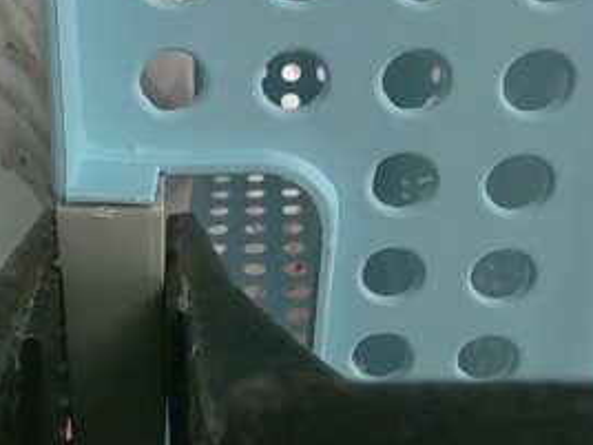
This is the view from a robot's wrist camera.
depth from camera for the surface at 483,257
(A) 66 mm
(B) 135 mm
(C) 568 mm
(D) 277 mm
B
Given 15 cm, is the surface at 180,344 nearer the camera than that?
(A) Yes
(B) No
A
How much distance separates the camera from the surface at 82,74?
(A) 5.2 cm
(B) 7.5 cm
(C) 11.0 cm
C
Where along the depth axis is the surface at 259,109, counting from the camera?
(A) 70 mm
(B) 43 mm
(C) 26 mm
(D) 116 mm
D
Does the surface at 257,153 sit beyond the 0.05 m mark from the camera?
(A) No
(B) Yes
B
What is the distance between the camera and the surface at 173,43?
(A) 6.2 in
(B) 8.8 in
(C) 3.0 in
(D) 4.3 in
D
